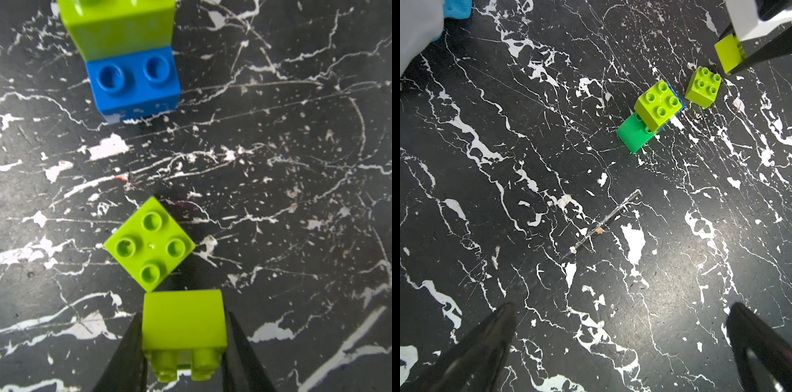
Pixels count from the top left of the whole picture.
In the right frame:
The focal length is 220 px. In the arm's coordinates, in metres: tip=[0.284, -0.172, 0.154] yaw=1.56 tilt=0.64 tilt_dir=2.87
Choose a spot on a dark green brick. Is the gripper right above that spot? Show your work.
Dark green brick: at (632, 136)
Going straight down, the gripper lands at: (598, 263)
Error right in the image ≈ 0.034 m
Error up in the image ≈ 0.127 m
Image right, in the arm's axes = (cos(yaw), sin(yaw)) = (cos(1.56), sin(1.56)) = (0.011, 1.000)
Image up, in the arm's axes = (-sin(yaw), cos(yaw)) = (-1.000, 0.011)
Move = error right × image right + error up × image up = 0.034 × (0.011, 1.000) + 0.127 × (-1.000, 0.011) = (-0.127, 0.035) m
Target = tip + move = (0.284, -0.172) + (-0.127, 0.035) = (0.157, -0.137) m
Distance to move = √((-0.127)² + 0.035²) = 0.132 m
Lined up (within 0.02 m)? 0.132 ≥ 0.02, so no
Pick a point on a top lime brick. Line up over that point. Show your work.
Top lime brick: at (660, 103)
Going straight down, the gripper lands at: (598, 263)
Error right in the image ≈ 0.050 m
Error up in the image ≈ 0.142 m
Image right, in the arm's axes = (cos(yaw), sin(yaw)) = (cos(1.56), sin(1.56)) = (0.011, 1.000)
Image up, in the arm's axes = (-sin(yaw), cos(yaw)) = (-1.000, 0.011)
Move = error right × image right + error up × image up = 0.050 × (0.011, 1.000) + 0.142 × (-1.000, 0.011) = (-0.141, 0.052) m
Target = tip + move = (0.284, -0.172) + (-0.141, 0.052) = (0.143, -0.120) m
Distance to move = √((-0.141)² + 0.052²) = 0.150 m
Already lined up (within 0.02 m)? 0.150 ≥ 0.02, so no
